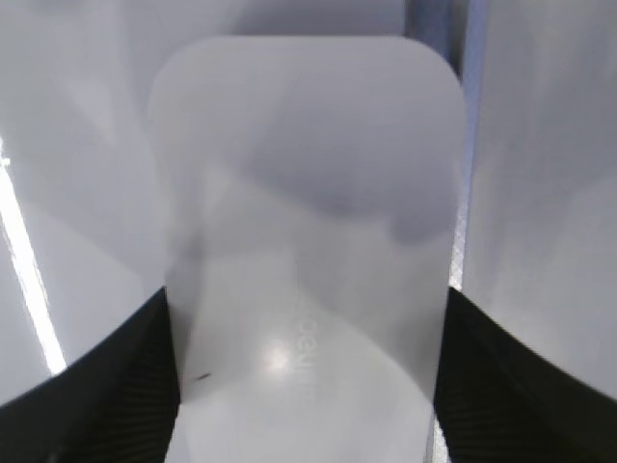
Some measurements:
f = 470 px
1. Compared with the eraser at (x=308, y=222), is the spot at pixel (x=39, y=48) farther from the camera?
Yes.
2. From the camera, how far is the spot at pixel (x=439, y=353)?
10.5 cm.
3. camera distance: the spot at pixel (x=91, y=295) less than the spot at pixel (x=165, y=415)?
No.
